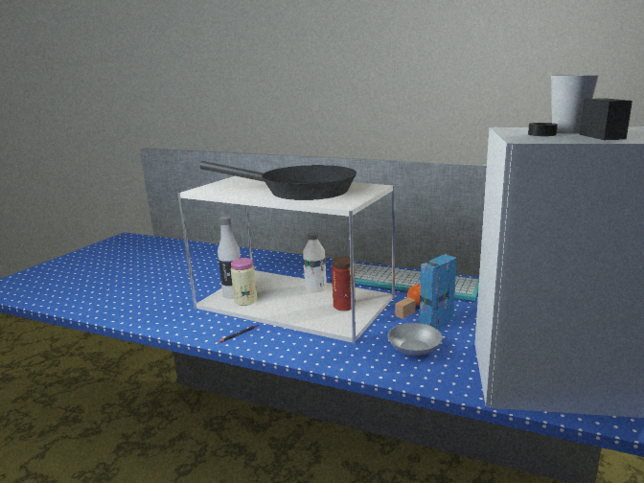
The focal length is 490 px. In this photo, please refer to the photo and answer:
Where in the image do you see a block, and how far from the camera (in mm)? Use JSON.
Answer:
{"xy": [405, 308], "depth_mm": 1271}

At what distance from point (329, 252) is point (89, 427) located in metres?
1.36

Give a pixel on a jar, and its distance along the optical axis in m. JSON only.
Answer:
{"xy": [341, 284], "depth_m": 1.275}

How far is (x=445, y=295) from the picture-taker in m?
1.20

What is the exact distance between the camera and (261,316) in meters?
1.30

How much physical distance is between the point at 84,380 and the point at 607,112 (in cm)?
266.9

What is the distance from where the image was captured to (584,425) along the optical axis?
0.86m

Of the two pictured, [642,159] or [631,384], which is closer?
[642,159]

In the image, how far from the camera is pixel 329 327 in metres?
1.23

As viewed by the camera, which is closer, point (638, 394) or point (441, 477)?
point (638, 394)

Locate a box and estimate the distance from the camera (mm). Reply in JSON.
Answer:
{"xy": [606, 118], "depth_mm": 751}

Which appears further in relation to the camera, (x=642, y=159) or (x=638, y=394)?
(x=638, y=394)

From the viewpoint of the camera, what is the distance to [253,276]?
1357 millimetres

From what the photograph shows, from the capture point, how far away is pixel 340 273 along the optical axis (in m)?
1.27

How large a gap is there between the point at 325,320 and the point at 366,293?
0.623 feet

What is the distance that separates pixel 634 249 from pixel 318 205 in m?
0.64

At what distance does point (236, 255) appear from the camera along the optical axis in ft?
4.54

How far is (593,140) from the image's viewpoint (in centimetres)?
76.3

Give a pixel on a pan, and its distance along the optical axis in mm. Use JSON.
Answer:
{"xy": [296, 177], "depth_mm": 1344}

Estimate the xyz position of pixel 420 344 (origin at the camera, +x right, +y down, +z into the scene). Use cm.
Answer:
(23.2, 24.4, 114.3)

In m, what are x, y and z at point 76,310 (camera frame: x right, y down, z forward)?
(-0.684, 0.192, 1.431)
